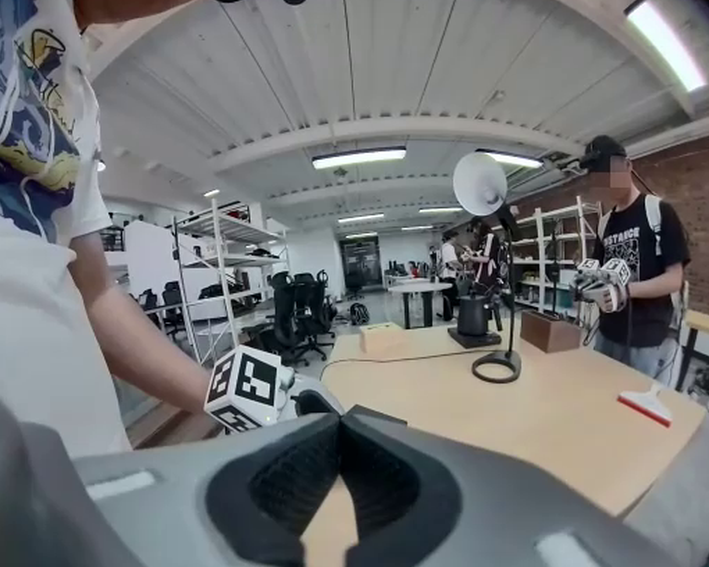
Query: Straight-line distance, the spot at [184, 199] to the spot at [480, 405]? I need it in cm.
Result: 634.1 cm
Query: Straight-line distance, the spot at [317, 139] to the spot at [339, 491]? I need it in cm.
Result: 286.1 cm
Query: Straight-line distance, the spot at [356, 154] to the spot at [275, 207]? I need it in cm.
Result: 271.8 cm
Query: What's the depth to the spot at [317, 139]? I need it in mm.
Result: 2228 mm
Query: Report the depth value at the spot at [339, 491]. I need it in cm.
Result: 23.6 cm
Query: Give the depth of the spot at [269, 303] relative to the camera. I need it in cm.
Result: 345.7 cm
